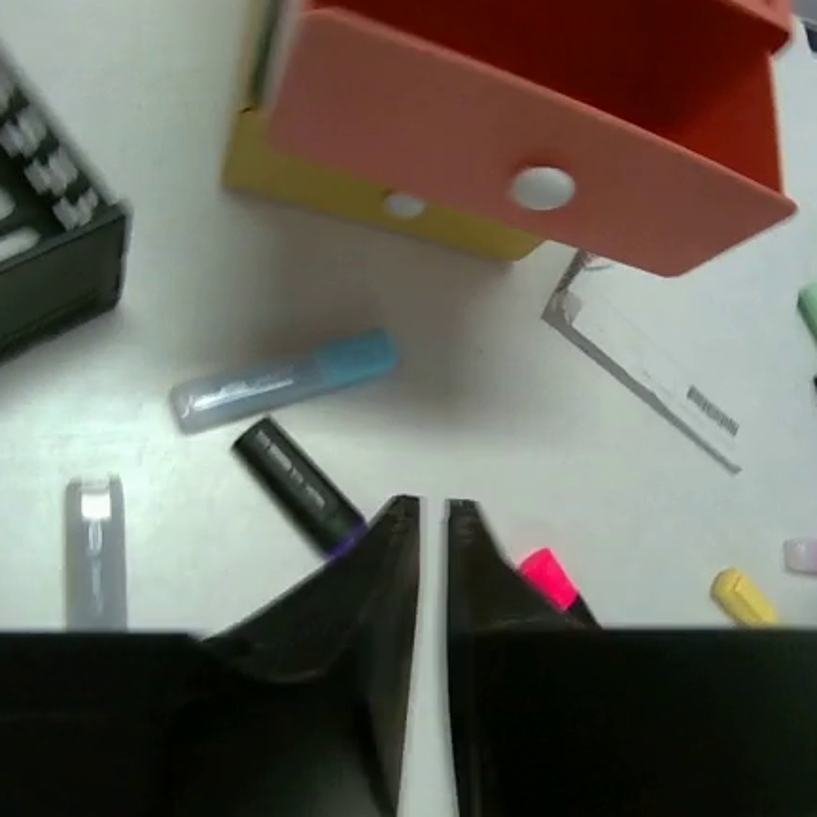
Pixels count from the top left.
the black-purple marker less than 40 centimeters from the end effector fingertips
Format: JSON
Answer:
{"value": true}
What is the remaining forward travel for the fingers to reach the yellow-capped highlighter, in centimetres? Format: JSON
Answer:
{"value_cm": 14.6}
Left of the end effector or right of it, where's the yellow-capped highlighter? Format: JSON
Answer:
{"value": "right"}
